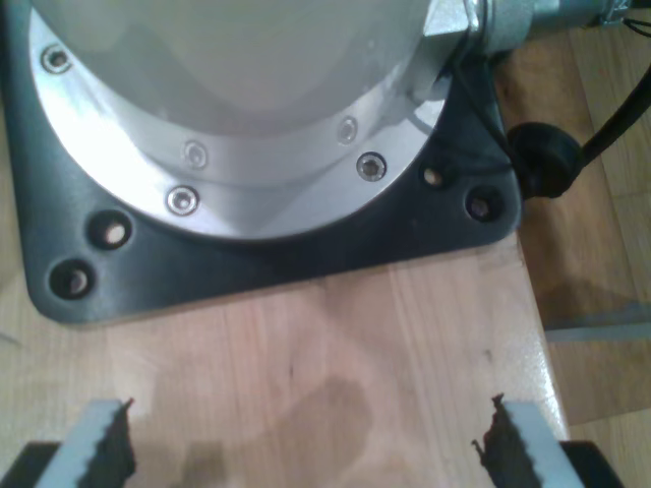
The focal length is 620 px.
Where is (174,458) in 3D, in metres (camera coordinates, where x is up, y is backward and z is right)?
(-0.058, -0.174, -0.042)

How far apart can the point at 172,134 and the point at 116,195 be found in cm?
3.4

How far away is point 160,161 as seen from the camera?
17.0 cm

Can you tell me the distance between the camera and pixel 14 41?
18.5 cm

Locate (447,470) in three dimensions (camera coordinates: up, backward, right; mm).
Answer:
(-64, -180, 35)

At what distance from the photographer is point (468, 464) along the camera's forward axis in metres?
0.18

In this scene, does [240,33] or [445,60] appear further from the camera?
[445,60]

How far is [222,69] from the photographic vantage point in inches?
4.25

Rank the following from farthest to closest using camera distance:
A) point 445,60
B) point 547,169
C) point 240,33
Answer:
point 547,169 → point 445,60 → point 240,33

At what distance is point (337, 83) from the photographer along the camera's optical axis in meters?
0.12

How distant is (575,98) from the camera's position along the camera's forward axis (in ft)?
3.24

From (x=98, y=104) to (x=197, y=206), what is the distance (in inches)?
1.55

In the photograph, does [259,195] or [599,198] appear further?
[599,198]

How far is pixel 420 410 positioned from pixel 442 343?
0.02 metres

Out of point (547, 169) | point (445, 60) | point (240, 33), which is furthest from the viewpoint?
point (547, 169)

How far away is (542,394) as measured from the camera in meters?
0.18

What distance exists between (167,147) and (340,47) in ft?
0.21

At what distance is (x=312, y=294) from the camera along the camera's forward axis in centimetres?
18.4

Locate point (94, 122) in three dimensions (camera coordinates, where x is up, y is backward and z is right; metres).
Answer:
(0.035, -0.171, -0.064)

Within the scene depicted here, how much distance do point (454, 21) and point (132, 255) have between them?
10.6 centimetres

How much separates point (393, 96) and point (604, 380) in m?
0.88

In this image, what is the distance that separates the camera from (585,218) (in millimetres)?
950

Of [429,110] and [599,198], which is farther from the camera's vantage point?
[599,198]
